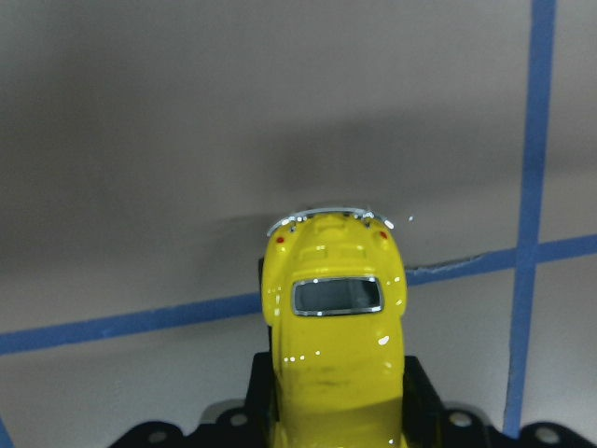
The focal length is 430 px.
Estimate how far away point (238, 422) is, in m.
0.111
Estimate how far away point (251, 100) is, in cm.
15.4
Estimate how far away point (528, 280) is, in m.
0.199
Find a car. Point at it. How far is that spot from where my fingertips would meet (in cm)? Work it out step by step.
Where the fingertips would meet: at (334, 380), depth ≈ 16.0 cm
Car: at (334, 280), depth ≈ 13.3 cm
Forward = object depth - fingertip depth = 13.3 - 16.0 = -2.7 cm
Right of the fingertips ≈ -0.2 cm
Down from the fingertips ≈ -4.1 cm
Total distance = √(forward² + right² + down²) = √((-2.7)² + (-0.2)² + (-4.1)²) = 4.9 cm
